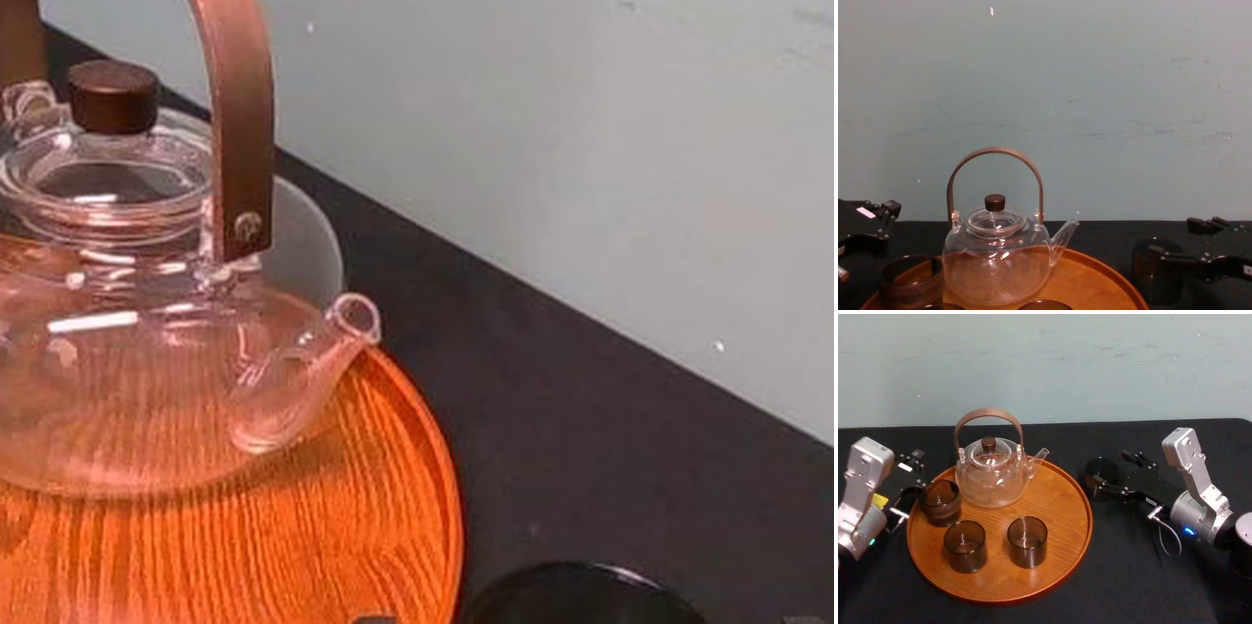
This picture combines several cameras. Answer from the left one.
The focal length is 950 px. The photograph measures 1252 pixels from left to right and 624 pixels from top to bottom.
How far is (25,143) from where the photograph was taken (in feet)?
1.045

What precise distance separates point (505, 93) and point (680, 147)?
0.336 ft

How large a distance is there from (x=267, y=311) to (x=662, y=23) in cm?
21.9

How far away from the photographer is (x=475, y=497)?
33.9 centimetres

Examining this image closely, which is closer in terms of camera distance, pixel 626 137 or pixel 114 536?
pixel 114 536

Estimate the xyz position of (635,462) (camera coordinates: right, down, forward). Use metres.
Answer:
(0.086, 0.059, 0.364)

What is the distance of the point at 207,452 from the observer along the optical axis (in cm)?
30.3

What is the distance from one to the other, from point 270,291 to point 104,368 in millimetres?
52

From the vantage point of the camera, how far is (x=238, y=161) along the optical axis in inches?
10.85

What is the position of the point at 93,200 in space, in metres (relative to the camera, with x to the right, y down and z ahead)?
(-0.095, -0.033, 0.299)

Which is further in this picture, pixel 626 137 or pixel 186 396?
pixel 626 137

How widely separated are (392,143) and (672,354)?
20.3cm

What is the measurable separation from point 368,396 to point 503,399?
57mm

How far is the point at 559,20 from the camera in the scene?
44.0cm

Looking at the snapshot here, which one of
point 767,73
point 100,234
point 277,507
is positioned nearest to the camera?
point 100,234

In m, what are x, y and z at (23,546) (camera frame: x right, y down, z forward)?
(-0.118, 0.071, 0.301)

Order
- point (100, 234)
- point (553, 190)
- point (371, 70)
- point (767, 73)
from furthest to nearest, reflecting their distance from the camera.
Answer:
point (371, 70) → point (553, 190) → point (767, 73) → point (100, 234)

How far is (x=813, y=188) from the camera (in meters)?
0.370

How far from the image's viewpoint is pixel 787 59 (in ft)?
1.193

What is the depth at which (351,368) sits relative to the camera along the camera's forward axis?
1.293 ft

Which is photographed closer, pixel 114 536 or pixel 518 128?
pixel 114 536

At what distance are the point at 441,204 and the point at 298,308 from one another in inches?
9.21

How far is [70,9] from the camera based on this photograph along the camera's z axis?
0.767 metres
